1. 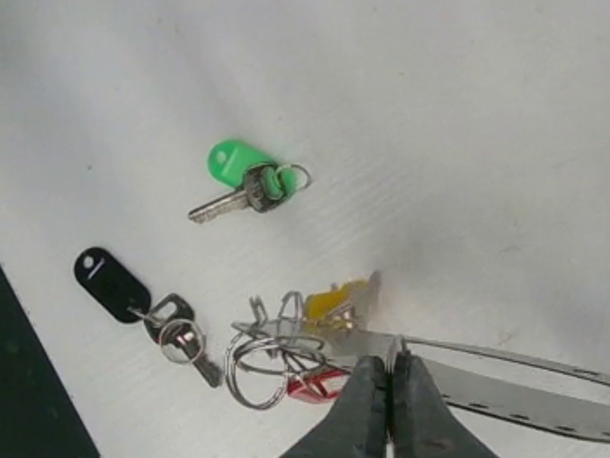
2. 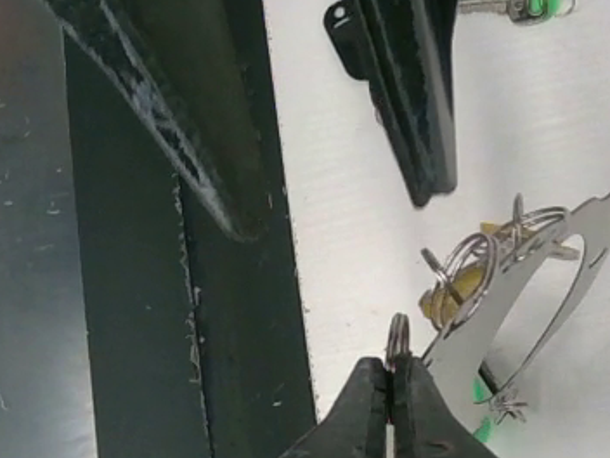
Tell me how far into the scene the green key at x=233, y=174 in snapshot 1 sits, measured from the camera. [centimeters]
38.7 cm
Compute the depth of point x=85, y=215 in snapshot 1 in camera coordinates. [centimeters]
40.6 cm
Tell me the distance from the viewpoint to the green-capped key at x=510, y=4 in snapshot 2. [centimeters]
38.0 cm
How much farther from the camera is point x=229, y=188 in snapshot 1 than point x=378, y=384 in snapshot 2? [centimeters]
26.6 cm
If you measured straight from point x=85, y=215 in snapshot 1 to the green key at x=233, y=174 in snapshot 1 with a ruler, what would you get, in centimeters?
8.2 cm
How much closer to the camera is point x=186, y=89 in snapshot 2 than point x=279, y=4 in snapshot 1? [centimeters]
26.3 cm
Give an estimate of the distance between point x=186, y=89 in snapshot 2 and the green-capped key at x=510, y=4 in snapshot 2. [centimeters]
28.7 cm
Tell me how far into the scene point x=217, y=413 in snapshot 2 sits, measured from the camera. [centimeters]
40.2 cm
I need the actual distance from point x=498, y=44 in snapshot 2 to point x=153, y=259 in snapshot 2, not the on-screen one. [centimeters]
21.9 cm
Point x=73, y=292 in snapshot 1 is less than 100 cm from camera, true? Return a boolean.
true
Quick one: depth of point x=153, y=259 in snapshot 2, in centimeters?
42.8 cm
